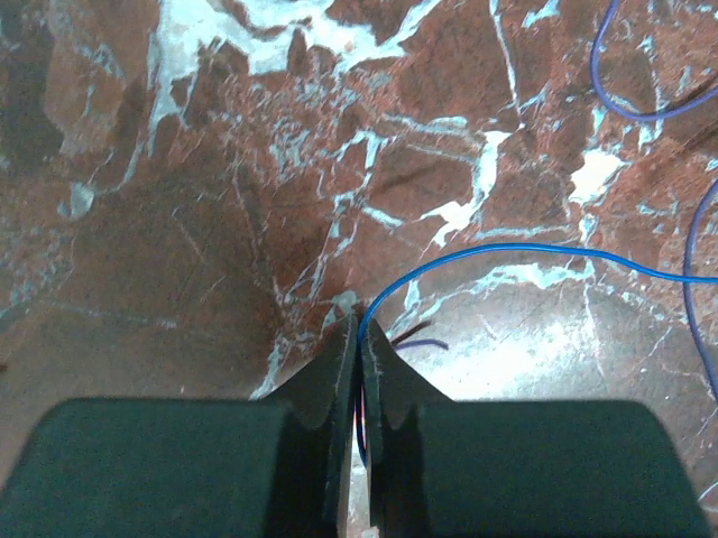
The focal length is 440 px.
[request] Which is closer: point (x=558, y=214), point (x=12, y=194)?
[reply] point (x=12, y=194)
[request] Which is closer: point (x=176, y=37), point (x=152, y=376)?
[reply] point (x=176, y=37)
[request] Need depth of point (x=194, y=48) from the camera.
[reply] 12.6 cm
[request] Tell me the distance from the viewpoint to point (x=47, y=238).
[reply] 13.2 cm
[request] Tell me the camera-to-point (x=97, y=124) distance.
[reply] 12.7 cm
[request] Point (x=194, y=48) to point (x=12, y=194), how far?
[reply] 6.9 cm
